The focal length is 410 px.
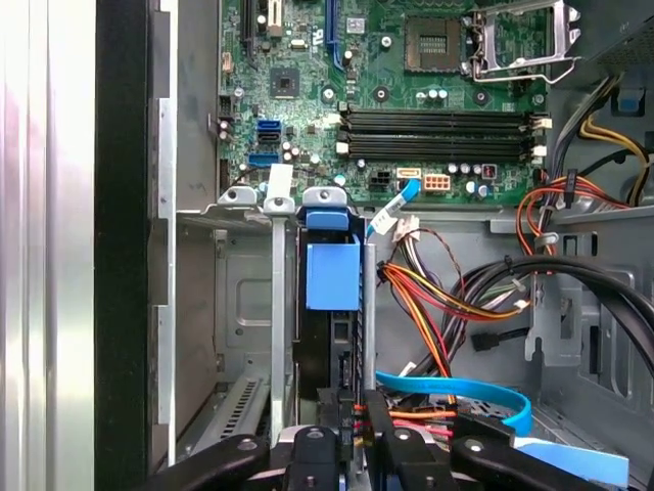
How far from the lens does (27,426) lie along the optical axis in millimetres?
314

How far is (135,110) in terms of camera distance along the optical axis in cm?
14.1

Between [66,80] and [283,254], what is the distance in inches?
10.76

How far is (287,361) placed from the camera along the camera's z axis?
16.5 cm

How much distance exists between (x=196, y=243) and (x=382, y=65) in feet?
0.61

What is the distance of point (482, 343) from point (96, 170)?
0.932 feet

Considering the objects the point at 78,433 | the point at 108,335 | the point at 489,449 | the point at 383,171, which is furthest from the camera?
the point at 78,433

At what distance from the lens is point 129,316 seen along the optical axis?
142 millimetres

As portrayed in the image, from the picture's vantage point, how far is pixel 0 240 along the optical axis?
1.024 ft

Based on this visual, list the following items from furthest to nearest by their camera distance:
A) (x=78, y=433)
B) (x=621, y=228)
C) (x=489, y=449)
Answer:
(x=78, y=433), (x=621, y=228), (x=489, y=449)

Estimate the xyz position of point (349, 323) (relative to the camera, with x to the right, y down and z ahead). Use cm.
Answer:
(0.9, 3.0, 16.4)

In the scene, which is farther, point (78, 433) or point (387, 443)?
point (78, 433)

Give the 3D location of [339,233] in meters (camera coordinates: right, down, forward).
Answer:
(0.005, -0.007, 0.163)

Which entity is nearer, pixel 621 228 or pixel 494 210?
pixel 621 228

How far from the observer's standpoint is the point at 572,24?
275 millimetres

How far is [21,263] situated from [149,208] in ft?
0.80

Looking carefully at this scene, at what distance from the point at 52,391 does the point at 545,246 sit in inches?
15.28

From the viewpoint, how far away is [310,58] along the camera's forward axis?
0.30 meters

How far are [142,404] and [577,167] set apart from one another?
1.091 ft

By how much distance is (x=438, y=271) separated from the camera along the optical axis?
1.018 ft

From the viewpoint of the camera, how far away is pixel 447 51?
0.973 feet

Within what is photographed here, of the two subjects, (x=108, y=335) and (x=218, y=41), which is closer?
(x=108, y=335)

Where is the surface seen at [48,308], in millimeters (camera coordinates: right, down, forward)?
(-219, 45, 314)
